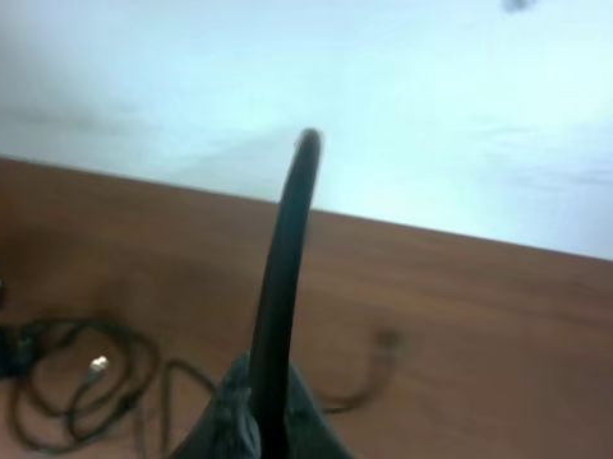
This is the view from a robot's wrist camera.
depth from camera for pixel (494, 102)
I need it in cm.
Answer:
46.4 cm
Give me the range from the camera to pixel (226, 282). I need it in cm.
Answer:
61.8 cm
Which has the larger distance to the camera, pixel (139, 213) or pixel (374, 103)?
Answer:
pixel (139, 213)
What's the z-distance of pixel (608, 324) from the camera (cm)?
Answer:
52.9 cm
